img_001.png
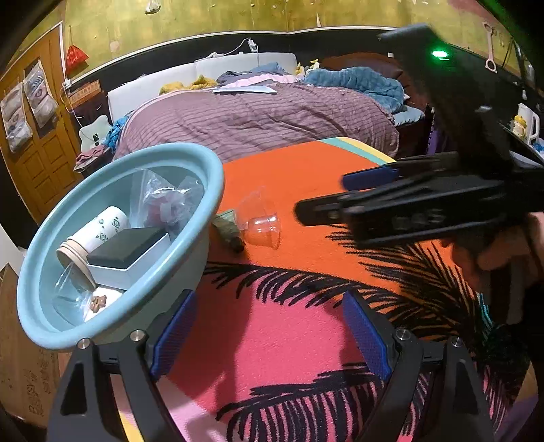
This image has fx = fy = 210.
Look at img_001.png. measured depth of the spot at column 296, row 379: 13.0 cm
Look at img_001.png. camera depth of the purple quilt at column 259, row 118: 57.5 cm
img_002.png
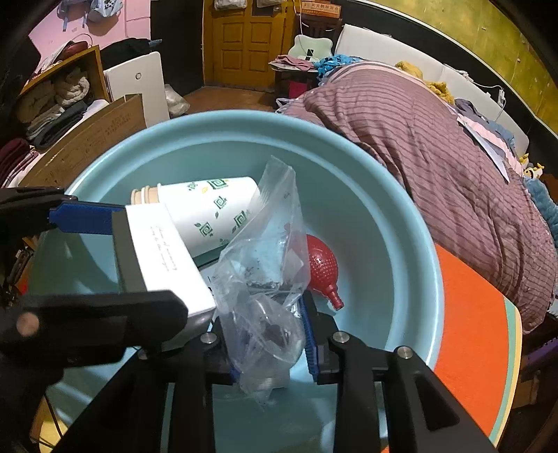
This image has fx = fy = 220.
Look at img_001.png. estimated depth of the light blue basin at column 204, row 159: 18.5 cm
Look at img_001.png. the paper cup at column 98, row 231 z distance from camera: 18.5 cm
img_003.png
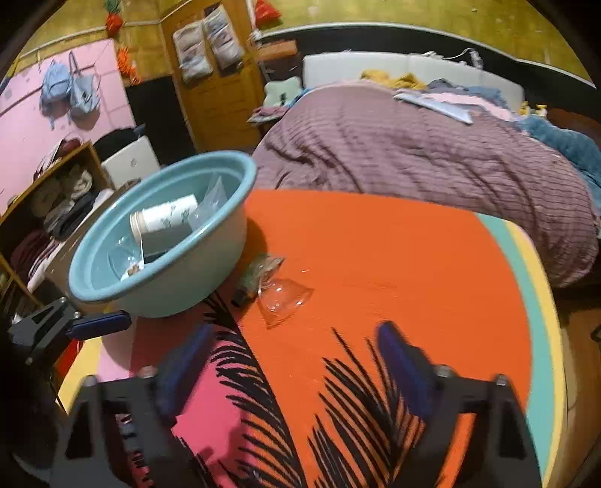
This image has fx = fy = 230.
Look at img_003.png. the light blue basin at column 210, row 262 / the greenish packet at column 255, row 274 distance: 5.3 cm
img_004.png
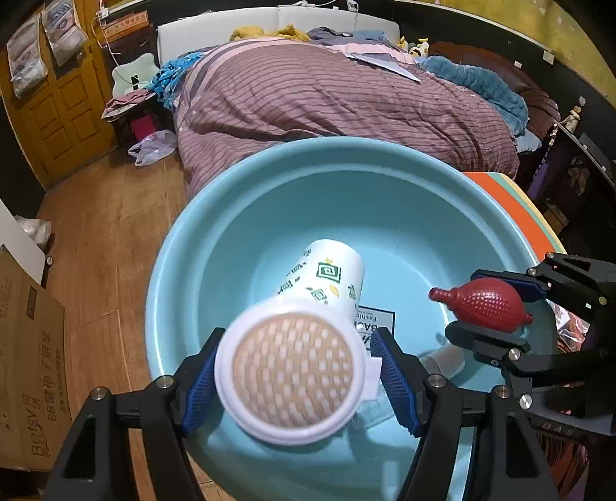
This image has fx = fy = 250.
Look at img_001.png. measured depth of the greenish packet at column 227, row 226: 23.2 cm
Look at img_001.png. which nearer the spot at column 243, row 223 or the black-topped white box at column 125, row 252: the black-topped white box at column 125, row 252
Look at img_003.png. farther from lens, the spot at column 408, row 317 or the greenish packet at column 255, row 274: the greenish packet at column 255, row 274
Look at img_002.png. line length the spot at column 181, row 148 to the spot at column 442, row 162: 46.7 cm
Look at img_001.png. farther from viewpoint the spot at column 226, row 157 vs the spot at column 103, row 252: the spot at column 226, row 157
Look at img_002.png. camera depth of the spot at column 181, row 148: 16.9 cm
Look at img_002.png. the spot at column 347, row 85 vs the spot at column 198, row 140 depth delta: 24.3 cm
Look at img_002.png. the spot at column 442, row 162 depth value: 32.5 cm
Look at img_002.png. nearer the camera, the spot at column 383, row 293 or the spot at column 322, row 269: the spot at column 383, row 293
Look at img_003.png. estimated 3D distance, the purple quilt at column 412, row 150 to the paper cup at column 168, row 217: 50.2 cm
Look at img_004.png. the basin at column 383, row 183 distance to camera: 20.6 cm
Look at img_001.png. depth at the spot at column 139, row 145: 48.9 cm
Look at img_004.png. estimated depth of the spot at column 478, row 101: 67.2 cm
